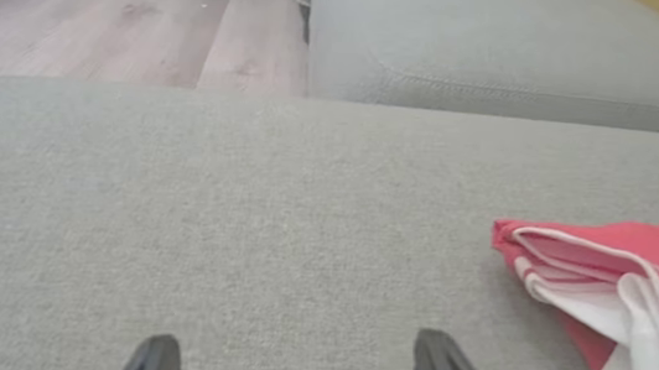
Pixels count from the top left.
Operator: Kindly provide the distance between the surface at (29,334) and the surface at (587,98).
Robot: Around 64.8cm, point to point.
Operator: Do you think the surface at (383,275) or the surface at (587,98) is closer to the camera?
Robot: The surface at (383,275) is the nearer one.
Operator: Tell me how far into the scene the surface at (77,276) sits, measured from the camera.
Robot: 24.5cm, roughly.
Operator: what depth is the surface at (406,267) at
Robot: Estimated at 27.4cm.
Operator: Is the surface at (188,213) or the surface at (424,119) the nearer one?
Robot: The surface at (188,213) is the nearer one.
